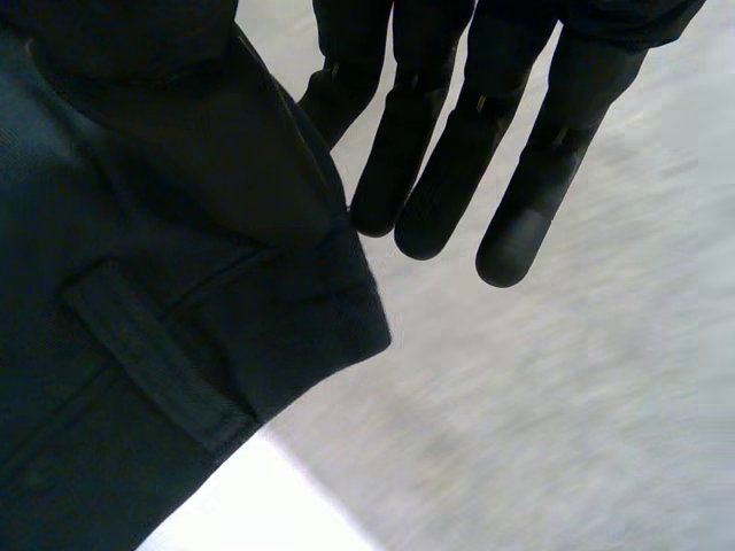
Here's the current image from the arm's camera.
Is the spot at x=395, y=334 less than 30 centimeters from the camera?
no
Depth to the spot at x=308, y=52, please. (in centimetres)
59.9 centimeters
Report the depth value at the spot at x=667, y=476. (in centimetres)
52.3 centimeters
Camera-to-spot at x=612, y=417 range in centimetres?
53.3 centimeters
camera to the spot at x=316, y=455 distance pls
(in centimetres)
59.4 centimeters
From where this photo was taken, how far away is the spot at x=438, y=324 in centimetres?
56.8 centimeters
